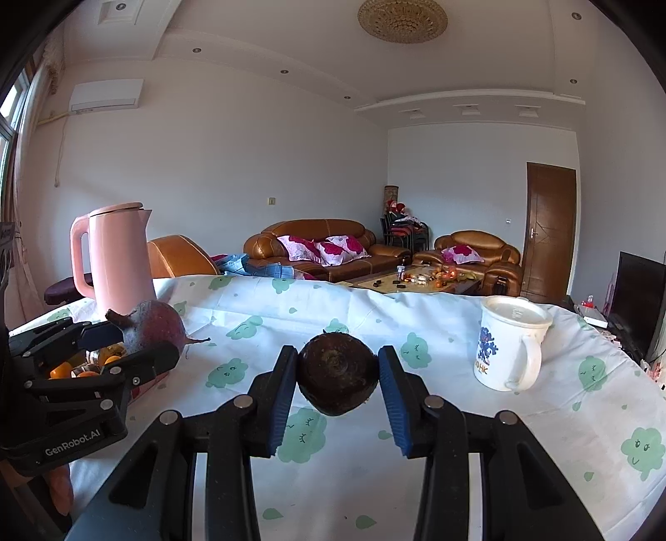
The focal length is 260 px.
How wide is the smaller dark brown round fruit at (x=337, y=373), so I know how far to open the claw? (in cm) Return JSON. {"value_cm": 3.9}
camera to the cloud-print cloth at (x=458, y=316) distance pls
(in cm) Return JSON. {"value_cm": 36.5}
